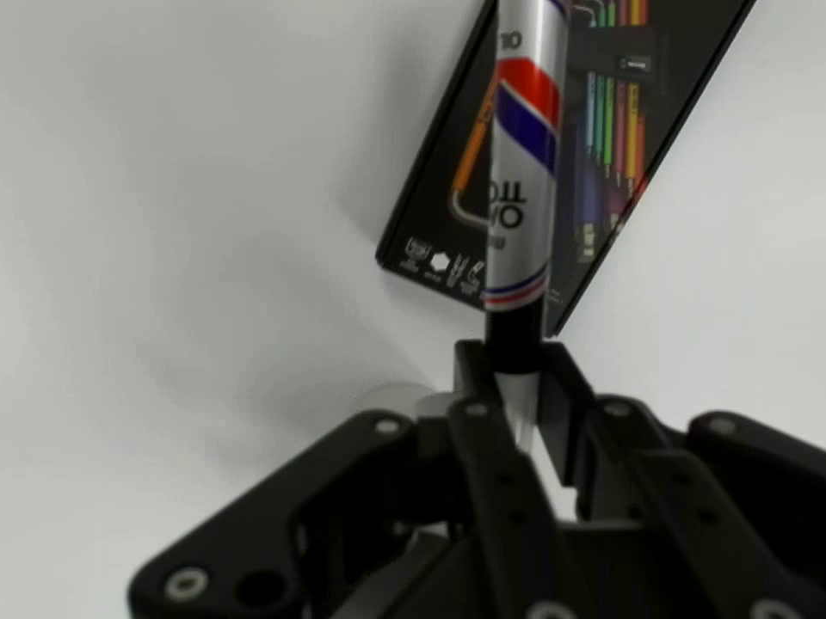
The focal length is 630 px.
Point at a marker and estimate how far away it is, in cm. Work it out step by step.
Pixel: (518, 164)
Endpoints: (489, 222), (552, 225)
Size in the image = √((552 − 489)² + (225 − 222)²) = 63 px
Real size ≈ 1.5 cm
Distance from the camera = focal length × real size ÷ size in the image = 630 × 1.5 ÷ 63 = 15.0 cm
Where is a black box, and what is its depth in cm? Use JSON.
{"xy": [648, 44], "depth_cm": 25.4}
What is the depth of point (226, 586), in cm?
8.2
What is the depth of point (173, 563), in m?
0.086
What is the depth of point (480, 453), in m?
0.106
